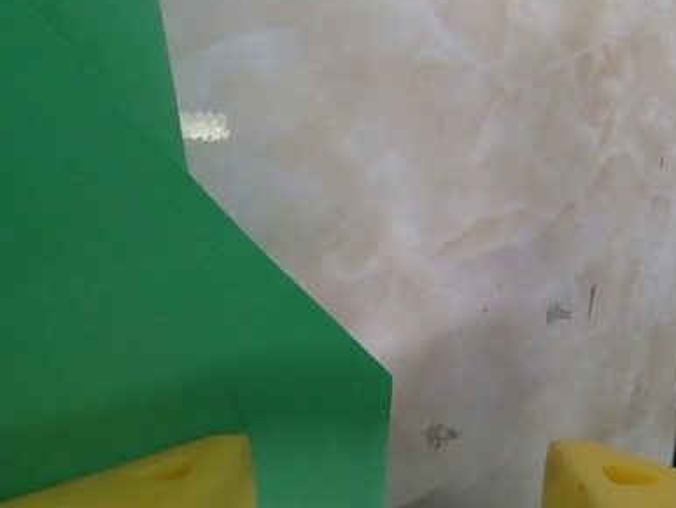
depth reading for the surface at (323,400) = 98 mm
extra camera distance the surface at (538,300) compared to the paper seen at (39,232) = 102 mm
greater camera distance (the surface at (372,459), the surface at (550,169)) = The surface at (550,169)
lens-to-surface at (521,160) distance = 162 mm
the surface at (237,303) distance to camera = 89 mm
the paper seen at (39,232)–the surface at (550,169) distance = 130 mm
